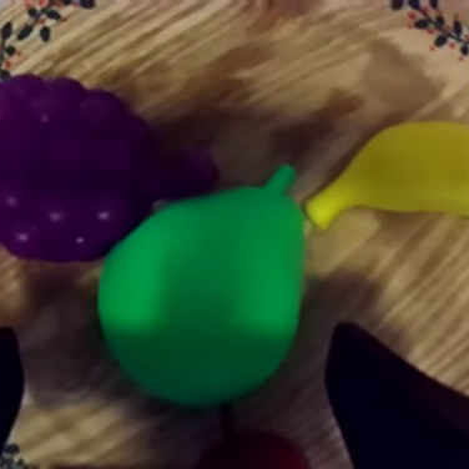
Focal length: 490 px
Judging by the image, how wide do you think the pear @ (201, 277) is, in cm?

About 6.4 centimeters

